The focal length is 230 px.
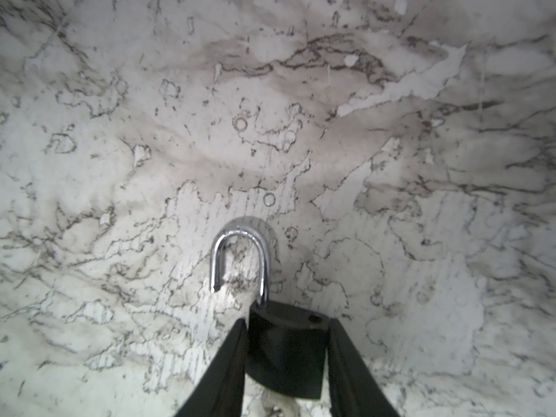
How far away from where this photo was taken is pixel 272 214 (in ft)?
0.32

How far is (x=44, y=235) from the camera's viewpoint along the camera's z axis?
0.386 feet

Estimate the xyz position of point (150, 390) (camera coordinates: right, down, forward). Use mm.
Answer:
(-61, 82, 119)

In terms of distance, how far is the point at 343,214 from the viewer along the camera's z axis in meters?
0.09

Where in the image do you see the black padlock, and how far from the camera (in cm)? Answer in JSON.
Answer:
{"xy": [288, 360], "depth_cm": 8.8}

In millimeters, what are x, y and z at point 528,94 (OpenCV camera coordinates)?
(88, -37, 76)

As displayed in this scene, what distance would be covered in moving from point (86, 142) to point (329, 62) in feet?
0.36

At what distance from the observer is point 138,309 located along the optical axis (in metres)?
0.11

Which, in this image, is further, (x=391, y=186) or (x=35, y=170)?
(x=35, y=170)

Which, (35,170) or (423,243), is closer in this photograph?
(423,243)

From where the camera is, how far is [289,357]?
8.8cm

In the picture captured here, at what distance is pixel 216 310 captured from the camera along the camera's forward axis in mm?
107

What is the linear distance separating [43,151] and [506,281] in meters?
0.20

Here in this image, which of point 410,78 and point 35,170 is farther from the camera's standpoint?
point 35,170

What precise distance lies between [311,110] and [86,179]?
0.343ft

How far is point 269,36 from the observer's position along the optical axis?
88 millimetres

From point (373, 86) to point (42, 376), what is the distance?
0.20 metres

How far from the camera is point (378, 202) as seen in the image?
0.292ft
